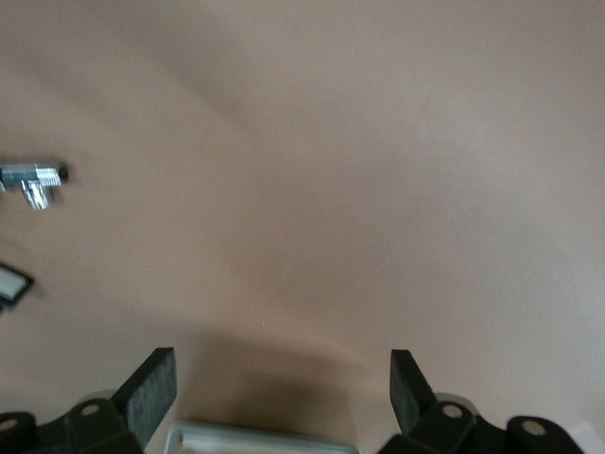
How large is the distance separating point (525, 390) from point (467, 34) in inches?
18.96

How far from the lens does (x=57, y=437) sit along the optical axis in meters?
0.099

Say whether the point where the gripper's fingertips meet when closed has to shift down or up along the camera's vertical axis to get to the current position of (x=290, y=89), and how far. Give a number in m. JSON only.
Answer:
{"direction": "up", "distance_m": 0.174}

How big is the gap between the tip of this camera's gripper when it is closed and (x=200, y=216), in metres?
0.215

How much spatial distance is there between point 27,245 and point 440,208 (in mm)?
401

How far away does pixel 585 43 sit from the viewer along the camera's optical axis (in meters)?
0.280

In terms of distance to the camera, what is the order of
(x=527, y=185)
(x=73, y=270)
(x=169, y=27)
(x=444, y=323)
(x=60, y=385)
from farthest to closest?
(x=60, y=385) > (x=444, y=323) > (x=73, y=270) > (x=527, y=185) > (x=169, y=27)

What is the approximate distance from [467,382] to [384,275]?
0.772 feet

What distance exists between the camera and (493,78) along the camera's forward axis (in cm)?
29.0

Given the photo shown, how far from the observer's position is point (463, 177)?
334 mm

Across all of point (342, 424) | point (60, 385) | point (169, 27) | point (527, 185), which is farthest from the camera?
point (342, 424)

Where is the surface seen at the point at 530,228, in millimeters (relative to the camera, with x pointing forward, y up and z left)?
(368, 3, -228)

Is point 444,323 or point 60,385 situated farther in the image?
point 60,385

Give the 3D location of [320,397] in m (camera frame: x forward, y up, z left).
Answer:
(0.502, -0.229, -0.021)

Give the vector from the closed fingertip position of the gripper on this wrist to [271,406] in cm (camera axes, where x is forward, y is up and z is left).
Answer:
(34.3, -18.2, 3.7)

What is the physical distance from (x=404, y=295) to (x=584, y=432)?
44.7 cm

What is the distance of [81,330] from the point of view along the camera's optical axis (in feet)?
1.364

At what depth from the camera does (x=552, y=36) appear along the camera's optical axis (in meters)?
0.276

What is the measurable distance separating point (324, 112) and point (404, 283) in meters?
0.205

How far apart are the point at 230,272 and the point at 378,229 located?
158mm

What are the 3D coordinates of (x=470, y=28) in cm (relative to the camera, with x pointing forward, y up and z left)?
(27.1, 15.1, -12.3)

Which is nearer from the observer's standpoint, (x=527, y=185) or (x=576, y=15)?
(x=576, y=15)

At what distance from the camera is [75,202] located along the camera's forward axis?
33.2 cm

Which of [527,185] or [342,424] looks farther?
[342,424]

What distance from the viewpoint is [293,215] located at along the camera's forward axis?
0.348m

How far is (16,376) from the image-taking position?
451 millimetres

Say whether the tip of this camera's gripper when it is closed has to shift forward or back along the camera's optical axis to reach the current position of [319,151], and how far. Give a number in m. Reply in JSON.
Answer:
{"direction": "forward", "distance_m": 0.152}
